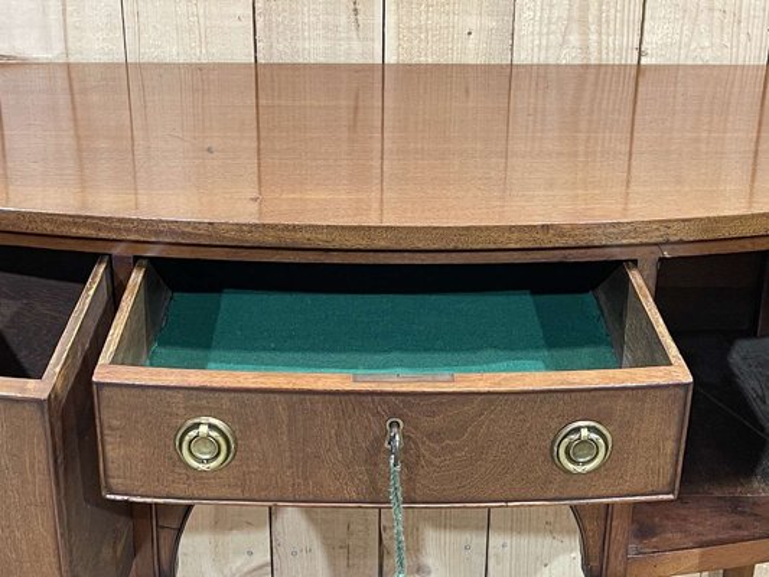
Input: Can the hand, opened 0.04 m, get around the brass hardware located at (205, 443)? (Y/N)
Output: N
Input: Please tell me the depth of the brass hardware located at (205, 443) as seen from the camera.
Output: It's 1.4 m away.
